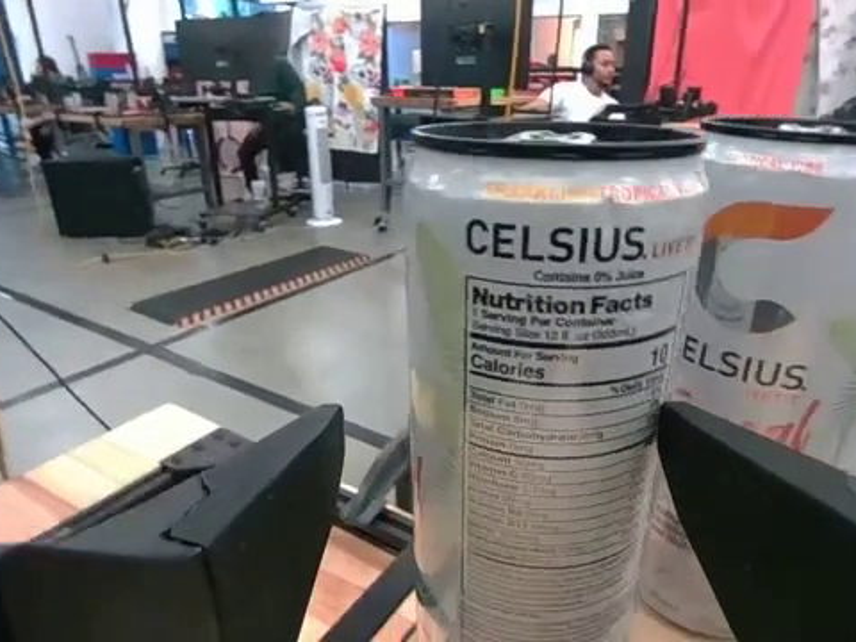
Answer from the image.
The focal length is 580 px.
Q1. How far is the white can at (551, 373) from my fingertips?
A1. Around 19 millimetres to the white can at (551, 373).

